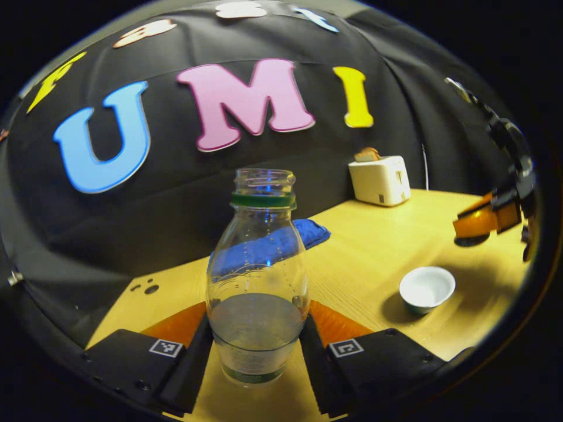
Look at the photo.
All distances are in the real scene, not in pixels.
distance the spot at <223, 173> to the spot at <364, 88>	0.688 m
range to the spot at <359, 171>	0.604 m
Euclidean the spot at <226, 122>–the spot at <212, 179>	0.180 m
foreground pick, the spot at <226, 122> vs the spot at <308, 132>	the spot at <226, 122>
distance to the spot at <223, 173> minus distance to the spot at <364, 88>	-0.083 m
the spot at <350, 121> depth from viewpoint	0.573 m
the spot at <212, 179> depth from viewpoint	0.463 m
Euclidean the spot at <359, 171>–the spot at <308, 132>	0.232 m
